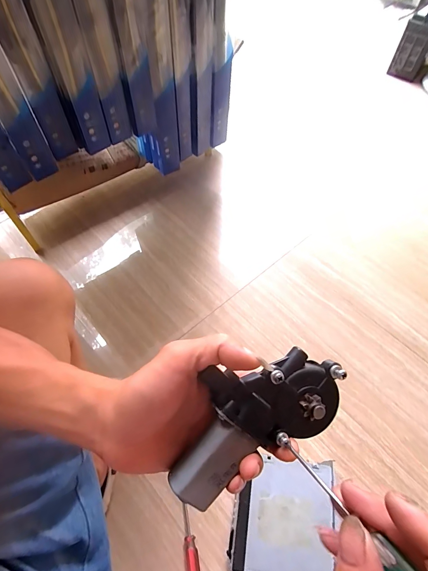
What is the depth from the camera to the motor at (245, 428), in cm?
23.3
